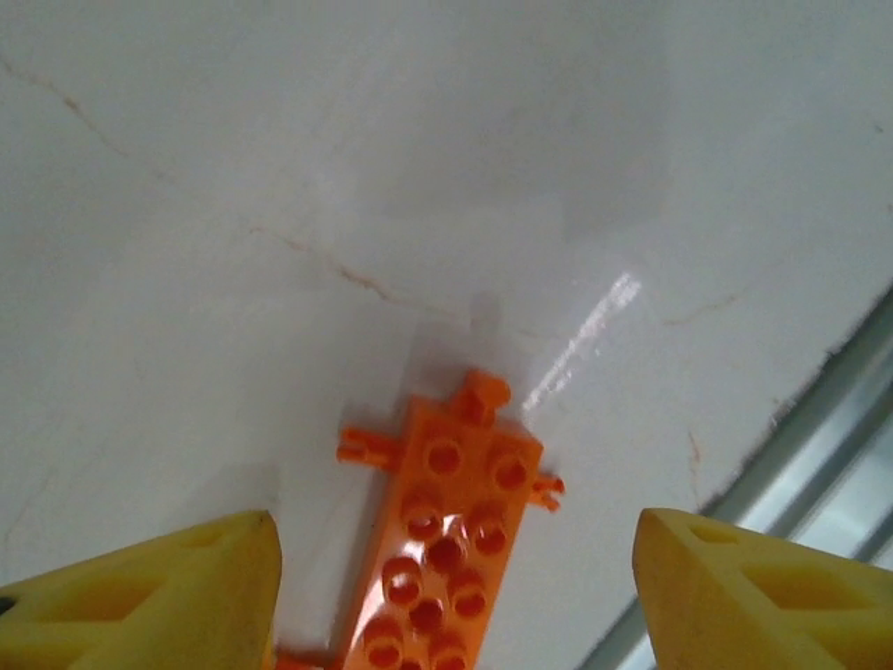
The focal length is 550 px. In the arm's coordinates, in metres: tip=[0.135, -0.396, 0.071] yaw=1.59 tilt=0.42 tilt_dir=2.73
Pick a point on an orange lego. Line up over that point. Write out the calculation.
Orange lego: pixel (444, 538)
Going straight down, the gripper lands at: (432, 480)
Offset right in the image ≈ 0.003 m
Offset up in the image ≈ -0.015 m
Image right, in the arm's axes = (cos(yaw), sin(yaw)) = (cos(1.59), sin(1.59)) = (-0.019, 1.000)
Image up, in the arm's axes = (-sin(yaw), cos(yaw)) = (-1.000, -0.019)
Move = offset right × image right + offset up × image up = 0.003 × (-0.019, 1.000) + (-0.015) × (-1.000, -0.019) = (0.015, 0.003) m
Target = tip + move = (0.135, -0.396) + (0.015, 0.003) = (0.150, -0.393) m
Length of the move = √(0.015² + 0.003²) = 0.015 m
Already lined up (within 0.02 m)? 0.015 < 0.02, so yes
